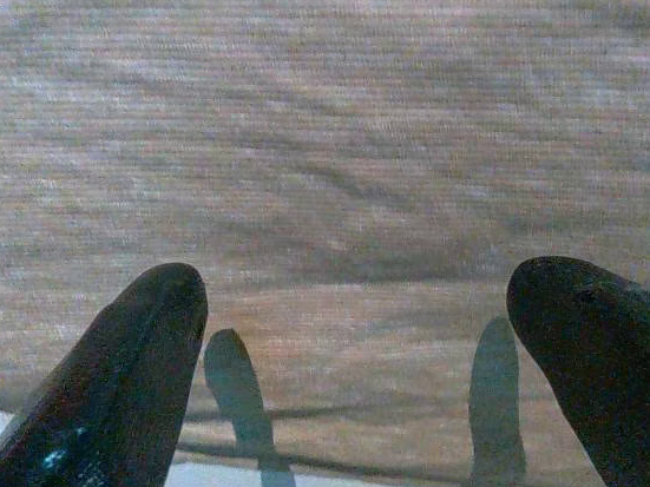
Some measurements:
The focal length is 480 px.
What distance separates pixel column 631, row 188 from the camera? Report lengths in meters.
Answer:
Approximately 0.094 meters
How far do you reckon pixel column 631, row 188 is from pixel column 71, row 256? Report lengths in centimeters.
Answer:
Approximately 12.3 centimeters
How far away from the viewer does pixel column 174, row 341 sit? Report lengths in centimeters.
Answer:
Approximately 7.9 centimeters
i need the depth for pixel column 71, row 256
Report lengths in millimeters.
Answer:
Approximately 110 millimeters
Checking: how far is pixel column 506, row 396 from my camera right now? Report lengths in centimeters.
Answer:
Approximately 13.3 centimeters
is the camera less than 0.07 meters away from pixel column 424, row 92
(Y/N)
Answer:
N
